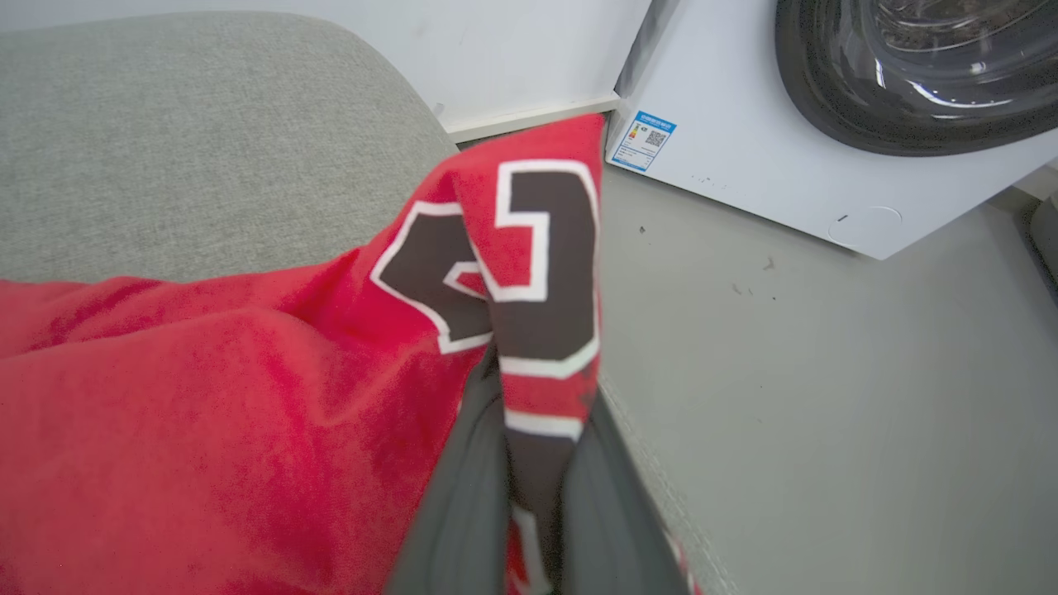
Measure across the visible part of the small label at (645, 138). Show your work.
True span ~ 10.3 cm
Opposite edges: (628, 166), (658, 118)
Span in the image = sqrt((658 - 628)**2 + (166 - 118)**2) = 57 px
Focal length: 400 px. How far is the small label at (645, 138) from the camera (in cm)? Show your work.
Depth = focal length * true span / span in the image = 400 * 10.3 / 57 = 72.3 cm
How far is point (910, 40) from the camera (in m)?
0.499
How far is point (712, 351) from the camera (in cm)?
61.1
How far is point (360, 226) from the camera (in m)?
0.178
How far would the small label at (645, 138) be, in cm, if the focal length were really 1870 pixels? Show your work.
Depth = focal length * true span / span in the image = 1870 * 10.3 / 57 = 337.9 cm
